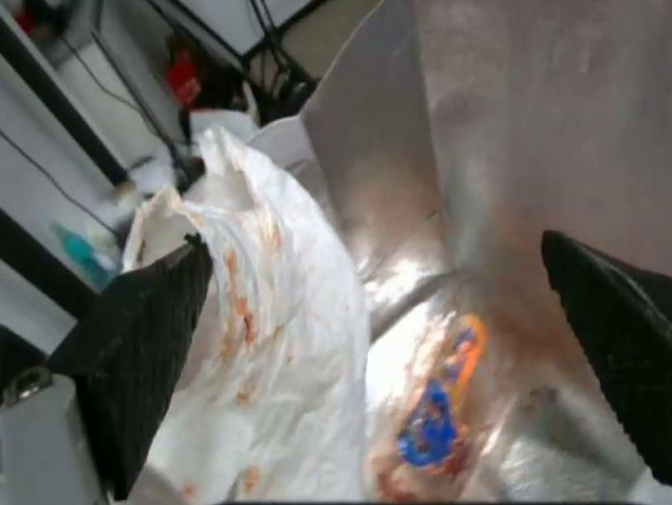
Depth-wise, which is further back, the spot at pixel (85, 140) or the spot at pixel (349, 11)? Format: JSON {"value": "spot at pixel (349, 11)"}
Which has the lower depth value, the spot at pixel (116, 23) or the spot at pixel (593, 337)? Format: JSON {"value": "spot at pixel (593, 337)"}
If I'm looking through this camera, how far away is the spot at pixel (291, 11)? In m, please. Format: JSON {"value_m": 2.80}
